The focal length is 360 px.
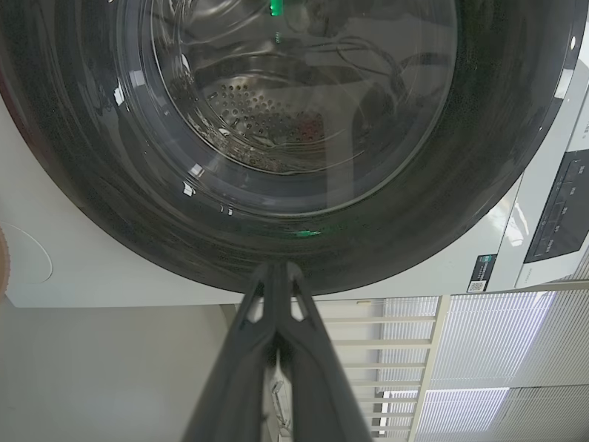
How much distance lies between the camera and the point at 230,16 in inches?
13.52

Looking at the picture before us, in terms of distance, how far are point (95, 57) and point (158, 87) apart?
0.061 meters

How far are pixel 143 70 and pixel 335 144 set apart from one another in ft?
0.694

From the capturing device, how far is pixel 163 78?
1.201 feet

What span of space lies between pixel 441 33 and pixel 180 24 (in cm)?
23.8

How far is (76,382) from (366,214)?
2.330 feet

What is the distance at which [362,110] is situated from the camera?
0.383 metres

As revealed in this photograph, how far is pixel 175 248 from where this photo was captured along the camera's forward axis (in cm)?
41.4

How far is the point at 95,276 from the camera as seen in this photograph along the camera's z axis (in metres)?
0.468

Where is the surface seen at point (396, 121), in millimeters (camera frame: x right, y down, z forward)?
(106, -102, 378)

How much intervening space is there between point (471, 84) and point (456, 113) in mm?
28

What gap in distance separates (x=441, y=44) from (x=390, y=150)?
4.29 inches

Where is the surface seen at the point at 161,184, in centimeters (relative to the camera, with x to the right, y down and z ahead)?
(-14.9, -4.1, 40.4)

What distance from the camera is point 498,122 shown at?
1.059 feet

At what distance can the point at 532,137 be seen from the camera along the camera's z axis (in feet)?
1.061

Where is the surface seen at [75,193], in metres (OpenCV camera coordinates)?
(-0.231, -0.029, 0.376)

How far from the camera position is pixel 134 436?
0.957 m

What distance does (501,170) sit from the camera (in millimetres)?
336

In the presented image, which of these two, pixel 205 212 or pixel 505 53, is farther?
pixel 205 212

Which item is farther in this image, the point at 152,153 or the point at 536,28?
the point at 152,153

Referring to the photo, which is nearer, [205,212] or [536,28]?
[536,28]
